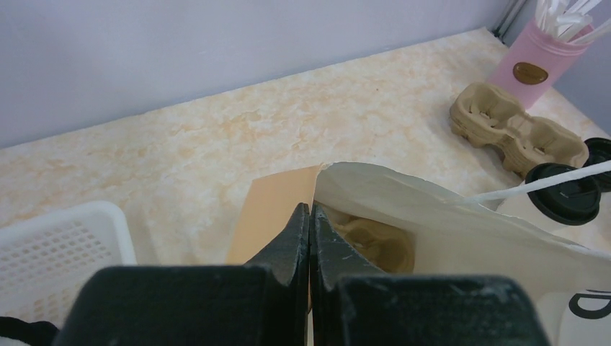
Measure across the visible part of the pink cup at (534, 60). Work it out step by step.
True size ~ 10.1 cm
Edge pixels: (512, 44), (558, 77)
Apparent size = sqrt((558 - 512)**2 + (77 - 44)**2) = 57 px
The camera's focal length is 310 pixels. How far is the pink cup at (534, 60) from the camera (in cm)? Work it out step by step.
Distance = focal length * true size / apparent size = 310 * 10.1 / 57 = 54.9 cm
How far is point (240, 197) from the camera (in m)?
0.49
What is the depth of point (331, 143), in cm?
56.3
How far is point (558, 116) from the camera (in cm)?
63.6
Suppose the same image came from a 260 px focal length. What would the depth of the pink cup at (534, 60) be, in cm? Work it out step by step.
Distance = focal length * true size / apparent size = 260 * 10.1 / 57 = 46.1 cm
